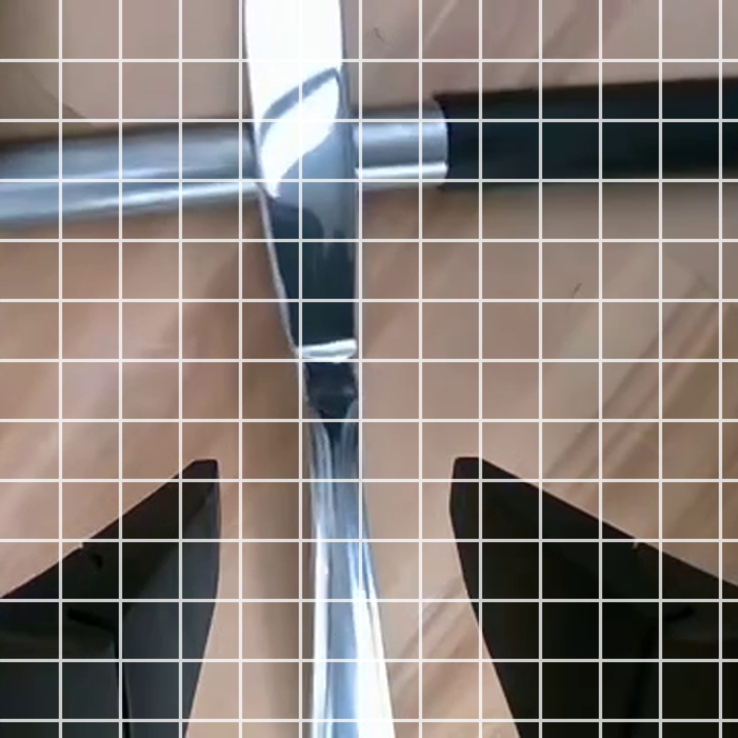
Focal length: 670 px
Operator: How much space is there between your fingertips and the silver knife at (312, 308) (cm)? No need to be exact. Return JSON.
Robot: {"value_cm": 4}
